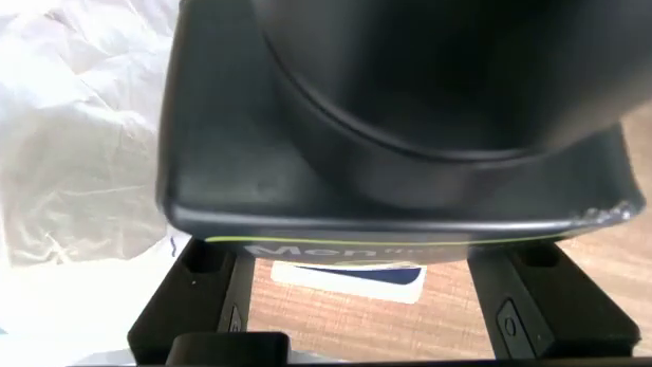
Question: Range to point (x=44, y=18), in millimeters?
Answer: The camera is 224mm from point (x=44, y=18).

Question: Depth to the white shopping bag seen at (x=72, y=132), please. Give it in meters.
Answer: Somewhere near 0.231m.

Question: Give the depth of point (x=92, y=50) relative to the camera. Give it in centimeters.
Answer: It's roughly 23.2cm from the lens.

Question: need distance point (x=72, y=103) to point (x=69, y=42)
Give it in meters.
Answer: Around 0.041m, point to point.

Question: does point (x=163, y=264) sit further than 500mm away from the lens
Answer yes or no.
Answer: No.

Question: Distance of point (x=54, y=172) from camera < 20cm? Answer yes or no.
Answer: No.

